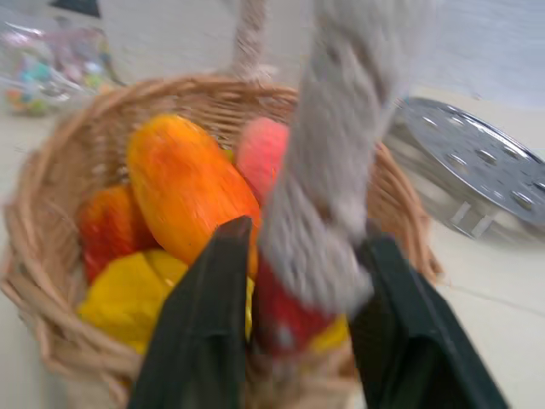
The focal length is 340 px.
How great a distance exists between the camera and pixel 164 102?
0.22 m

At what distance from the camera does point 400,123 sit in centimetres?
34.7

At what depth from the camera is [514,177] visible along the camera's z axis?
1.135ft

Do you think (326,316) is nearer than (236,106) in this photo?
Yes

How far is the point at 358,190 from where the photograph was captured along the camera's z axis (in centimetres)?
6.4

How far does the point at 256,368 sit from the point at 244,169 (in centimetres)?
12.4

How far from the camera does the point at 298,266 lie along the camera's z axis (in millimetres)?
63

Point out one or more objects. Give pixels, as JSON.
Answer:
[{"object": "handle", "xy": [328, 170]}]

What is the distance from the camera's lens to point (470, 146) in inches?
14.76

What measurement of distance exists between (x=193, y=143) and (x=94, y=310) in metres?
0.09

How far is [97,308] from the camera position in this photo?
0.14 meters

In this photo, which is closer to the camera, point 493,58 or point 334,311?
point 334,311

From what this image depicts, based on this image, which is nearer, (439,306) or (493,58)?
(439,306)

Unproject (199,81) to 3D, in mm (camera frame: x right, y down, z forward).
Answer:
(-47, -84, 228)

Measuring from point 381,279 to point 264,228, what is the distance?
0.082 ft

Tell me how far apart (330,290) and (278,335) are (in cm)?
1.7

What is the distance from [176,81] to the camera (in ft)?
0.72

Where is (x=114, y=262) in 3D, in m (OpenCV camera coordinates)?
(-0.071, 0.027, 0.155)
